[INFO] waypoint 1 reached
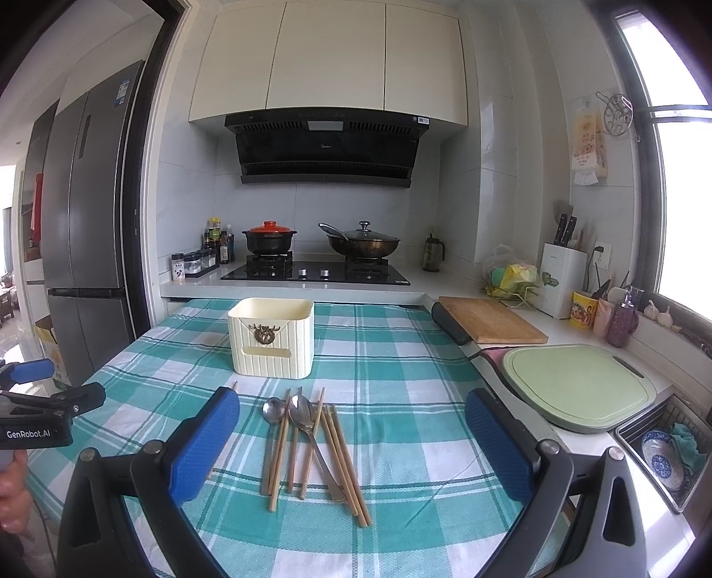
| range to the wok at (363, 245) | 1.07 m. |
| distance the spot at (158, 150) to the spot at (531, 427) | 1.33 m. |
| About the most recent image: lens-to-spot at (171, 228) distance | 0.94 m. |
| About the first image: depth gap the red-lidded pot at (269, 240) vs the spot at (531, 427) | 0.79 m. |
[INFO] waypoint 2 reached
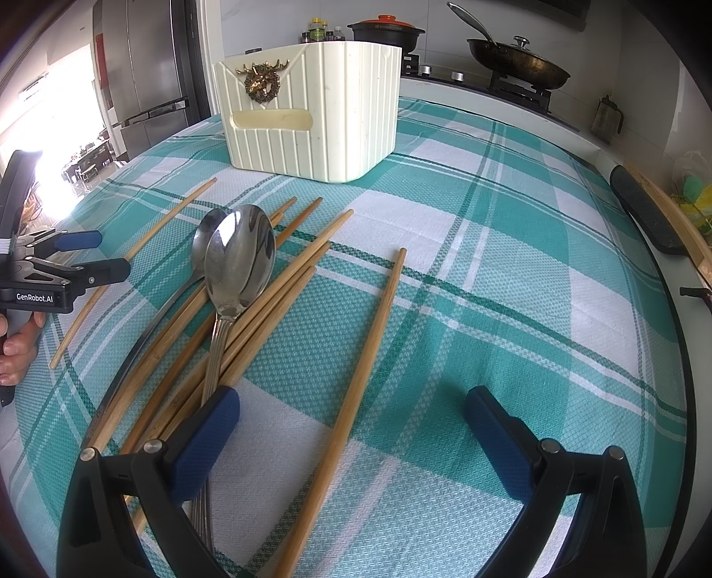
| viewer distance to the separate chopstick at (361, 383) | 0.11 m. |
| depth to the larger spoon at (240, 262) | 0.13 m. |
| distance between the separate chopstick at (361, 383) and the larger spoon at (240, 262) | 0.08 m. |
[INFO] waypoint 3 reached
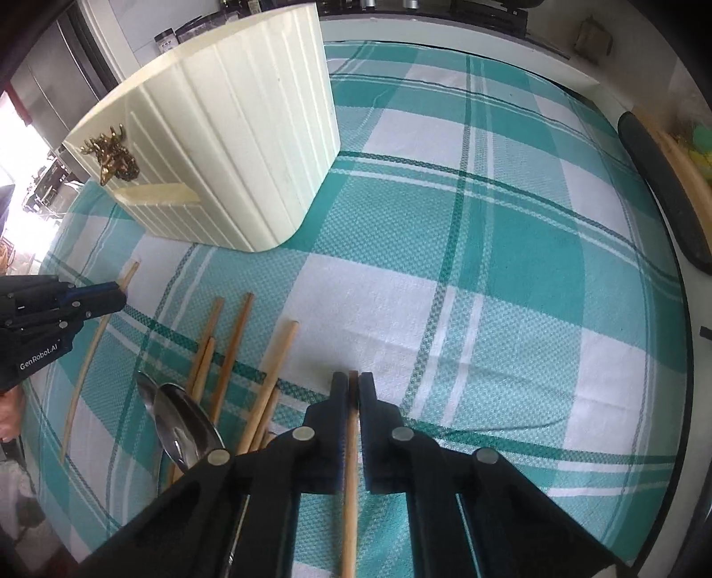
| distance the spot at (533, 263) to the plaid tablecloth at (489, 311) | 0.05 m. |
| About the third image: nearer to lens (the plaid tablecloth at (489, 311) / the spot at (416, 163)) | The plaid tablecloth at (489, 311). |
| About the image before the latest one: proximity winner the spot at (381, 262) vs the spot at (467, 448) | The spot at (467, 448). |
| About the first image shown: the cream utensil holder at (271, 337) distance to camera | 0.48 m. |
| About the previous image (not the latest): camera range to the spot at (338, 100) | 0.16 m. |
